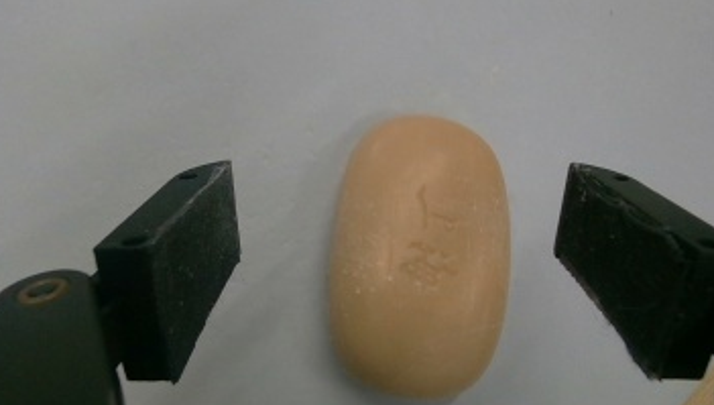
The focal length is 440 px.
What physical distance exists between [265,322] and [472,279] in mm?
67

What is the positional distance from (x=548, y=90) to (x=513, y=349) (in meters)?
0.10

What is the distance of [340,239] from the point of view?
140 millimetres

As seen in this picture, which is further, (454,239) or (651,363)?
(454,239)

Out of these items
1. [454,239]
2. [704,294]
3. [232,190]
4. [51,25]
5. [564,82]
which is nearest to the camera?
[704,294]

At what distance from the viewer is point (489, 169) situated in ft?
0.50

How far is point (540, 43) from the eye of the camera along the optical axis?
187 millimetres

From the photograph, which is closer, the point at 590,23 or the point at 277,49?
the point at 277,49

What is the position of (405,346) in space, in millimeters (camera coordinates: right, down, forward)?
(14, 41, 126)

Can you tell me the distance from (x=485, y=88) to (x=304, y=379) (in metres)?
0.13

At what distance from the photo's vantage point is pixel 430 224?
0.447 ft

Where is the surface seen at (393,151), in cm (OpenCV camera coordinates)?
(1.2, -1.7, 14.6)

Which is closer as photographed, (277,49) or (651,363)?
(651,363)

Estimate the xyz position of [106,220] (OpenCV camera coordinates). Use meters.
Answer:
(-0.081, 0.006, 0.145)

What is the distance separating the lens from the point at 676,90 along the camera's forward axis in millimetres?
191

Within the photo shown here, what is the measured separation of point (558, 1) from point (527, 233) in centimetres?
11.1

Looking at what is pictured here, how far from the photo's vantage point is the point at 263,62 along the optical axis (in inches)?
6.61

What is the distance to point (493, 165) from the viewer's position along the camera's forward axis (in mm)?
155

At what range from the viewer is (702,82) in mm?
194

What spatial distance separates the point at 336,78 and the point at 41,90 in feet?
0.34

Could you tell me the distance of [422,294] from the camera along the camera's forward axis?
12.9 cm

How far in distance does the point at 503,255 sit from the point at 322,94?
0.09 metres

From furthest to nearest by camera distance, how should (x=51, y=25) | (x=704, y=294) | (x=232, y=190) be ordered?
(x=51, y=25), (x=232, y=190), (x=704, y=294)
